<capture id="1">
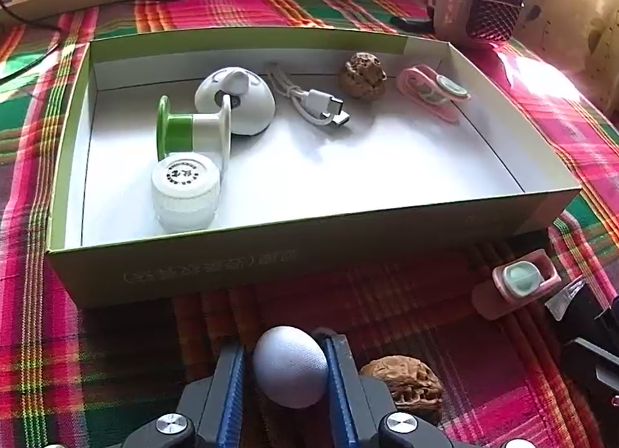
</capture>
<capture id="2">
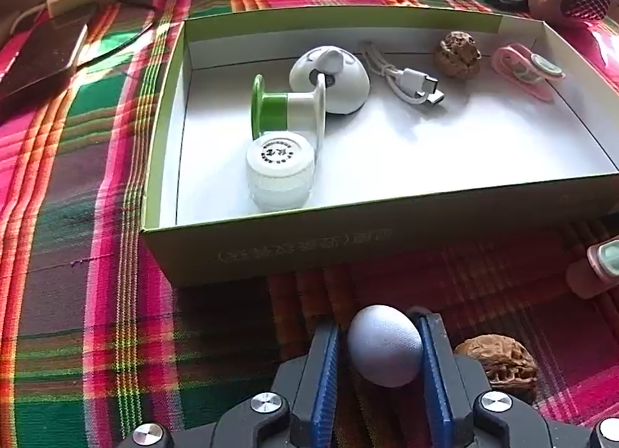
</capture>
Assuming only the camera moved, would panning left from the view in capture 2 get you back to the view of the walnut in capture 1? no
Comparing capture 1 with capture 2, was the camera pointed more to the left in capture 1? no
